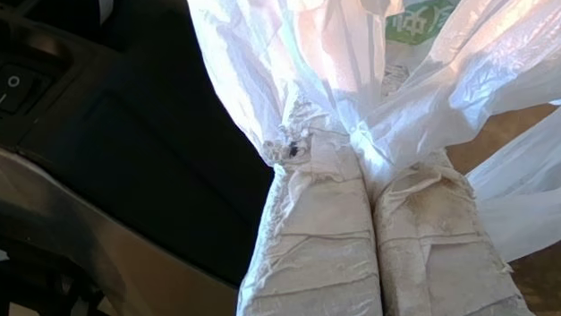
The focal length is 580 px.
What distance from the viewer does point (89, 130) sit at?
296 millimetres

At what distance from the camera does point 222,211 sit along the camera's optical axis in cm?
35.8

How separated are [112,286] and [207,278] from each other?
60mm

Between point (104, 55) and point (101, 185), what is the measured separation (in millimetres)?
76

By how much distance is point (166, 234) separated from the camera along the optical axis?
0.323 meters

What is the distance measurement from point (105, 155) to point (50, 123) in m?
0.031

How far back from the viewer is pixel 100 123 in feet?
0.991

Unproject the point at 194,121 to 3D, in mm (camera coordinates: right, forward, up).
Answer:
(-53, 357, 23)

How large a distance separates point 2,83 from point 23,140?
49 mm

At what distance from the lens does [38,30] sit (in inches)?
12.71

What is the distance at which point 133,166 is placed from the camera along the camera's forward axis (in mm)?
313

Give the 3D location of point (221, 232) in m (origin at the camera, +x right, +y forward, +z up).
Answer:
(-0.036, 0.355, -0.044)

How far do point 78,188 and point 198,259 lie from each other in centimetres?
8.5

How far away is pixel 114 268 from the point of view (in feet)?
1.115

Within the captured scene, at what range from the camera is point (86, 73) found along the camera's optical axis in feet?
1.016

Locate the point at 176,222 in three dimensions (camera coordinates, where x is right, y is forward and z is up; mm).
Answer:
(-58, 329, -36)

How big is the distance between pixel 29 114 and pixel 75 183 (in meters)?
0.041

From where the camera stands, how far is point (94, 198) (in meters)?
0.293
